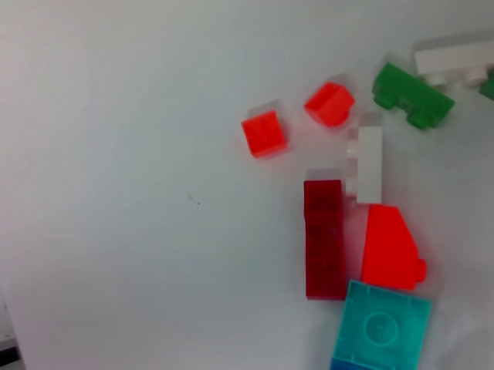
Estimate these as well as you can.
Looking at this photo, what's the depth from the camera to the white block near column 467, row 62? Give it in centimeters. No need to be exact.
19cm
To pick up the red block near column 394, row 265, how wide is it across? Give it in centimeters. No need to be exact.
2cm
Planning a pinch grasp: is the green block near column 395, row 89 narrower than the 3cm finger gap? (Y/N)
Y
